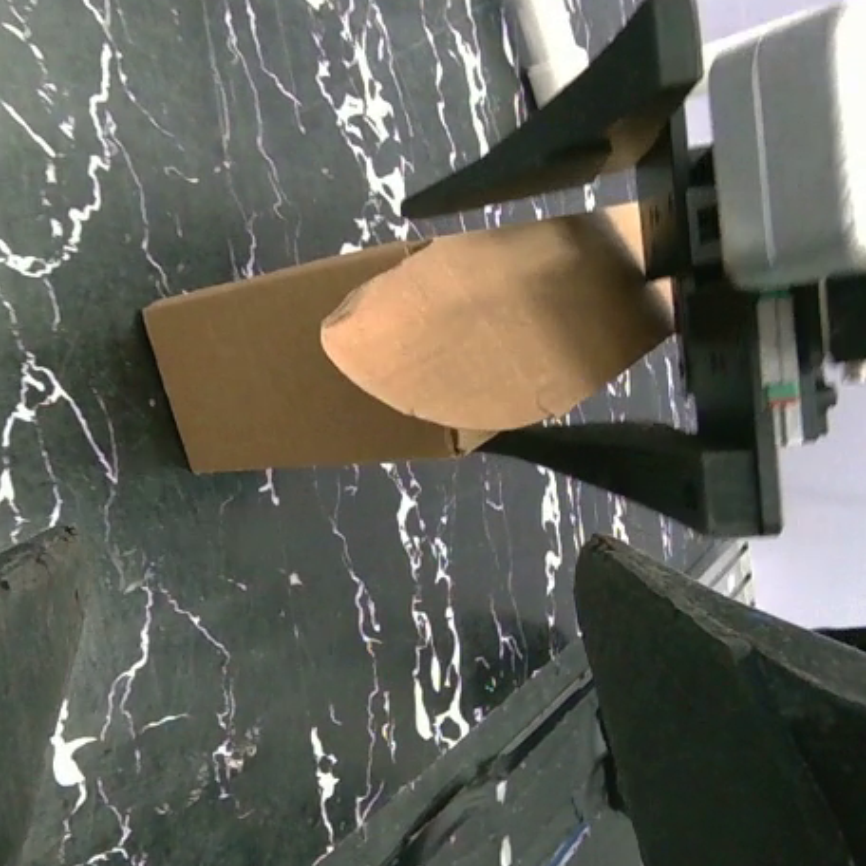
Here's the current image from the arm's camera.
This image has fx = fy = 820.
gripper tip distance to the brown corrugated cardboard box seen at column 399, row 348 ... 2.0 in
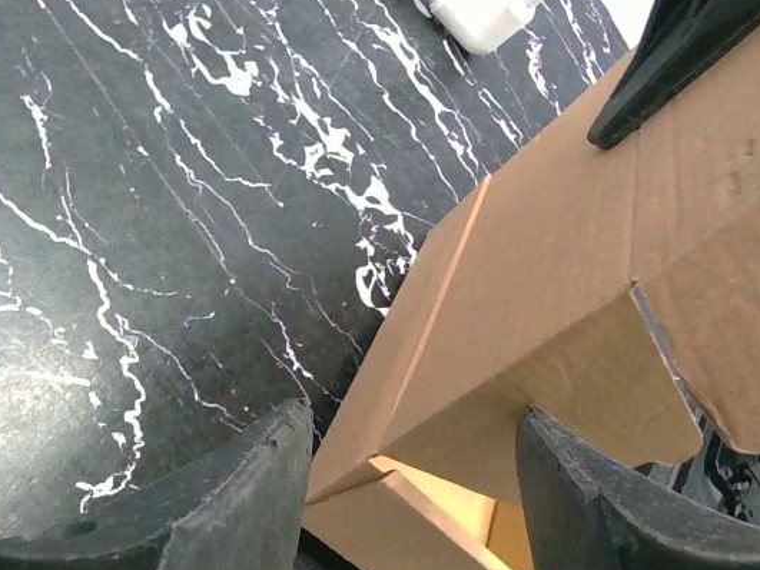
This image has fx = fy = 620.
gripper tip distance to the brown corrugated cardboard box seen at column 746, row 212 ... 3.3 in
